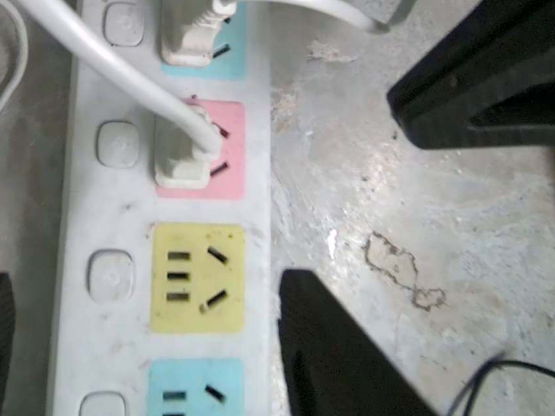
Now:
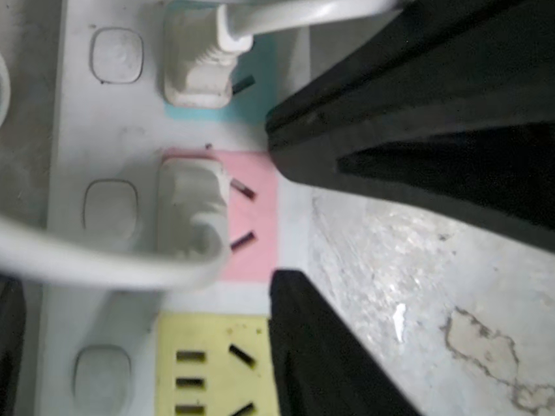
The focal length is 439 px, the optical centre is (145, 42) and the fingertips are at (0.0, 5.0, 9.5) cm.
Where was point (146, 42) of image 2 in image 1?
[147, 14]
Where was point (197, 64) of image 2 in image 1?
[193, 27]
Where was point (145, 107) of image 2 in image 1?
[145, 65]
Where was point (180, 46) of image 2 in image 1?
[177, 15]
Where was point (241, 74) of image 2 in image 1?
[220, 43]
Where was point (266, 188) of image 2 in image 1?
[236, 129]
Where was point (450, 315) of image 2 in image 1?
[369, 238]
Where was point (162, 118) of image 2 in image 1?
[159, 73]
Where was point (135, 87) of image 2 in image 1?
[138, 49]
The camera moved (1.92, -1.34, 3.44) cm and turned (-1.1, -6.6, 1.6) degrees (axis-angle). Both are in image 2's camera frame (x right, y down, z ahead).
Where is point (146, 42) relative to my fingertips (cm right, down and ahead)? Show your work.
Same point in image 1: (147, 14)
Lens distortion: small
Without the rotation = (147, 14) rotated by (1.1, 6.6, -1.6) degrees = (197, 5)
Shift in x = 197 − 146 = 51 px
Pixels from centre = 197 − 145 = 52 px
Depth = (focal length × move right − pixels from centre × move ahead) ÷ shift = (439 × 1.92 − 52 × 3.44) ÷ 51 = (842.88 − 178.88) ÷ 51 = 664 ÷ 51 = 13.0 cm
Right of the camera = (x − centre x) × depth ÷ focal length = (146 − 145) × 13.0 ÷ 439 = 0.0 cm
Down from the camera = (y − centre y) × depth ÷ focal length = (42 − 42) × 13.0 ÷ 439 = 0.0 cm
Offset = (right, down, depth) − fingertips = (0.0, 0.0, 13.0) − (0.0, 5.0, 9.5) = (0.0, -5.0, 3.5) cm
Between the fingers? no
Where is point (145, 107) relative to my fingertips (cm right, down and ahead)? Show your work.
Same point in image 1: (145, 65)
Lens distortion: small
Without the rotation = (145, 65) rotated by (1.1, 6.6, -1.6) degrees = (196, 56)
Shift in x = 196 − 145 = 51 px
Pixels from centre = 196 − 145 = 51 px
Depth = (focal length × move right − pixels from centre × move ahead) ÷ shift = (439 × 1.92 − 51 × 3.44) ÷ 51 = (842.88 − 175.44) ÷ 51 = 667.44 ÷ 51 = 13.1 cm
Right of the camera = (x − centre x) × depth ÷ focal length = (145 − 145) × 13.1 ÷ 439 = 0.0 cm
Down from the camera = (y − centre y) × depth ÷ focal length = (107 − 42) × 13.1 ÷ 439 = 1.9 cm
Offset = (right, down, depth) − fingertips = (0.0, 1.9, 13.1) − (0.0, 5.0, 9.5) = (0.0, -3.1, 3.6) cm
Between the fingers? no
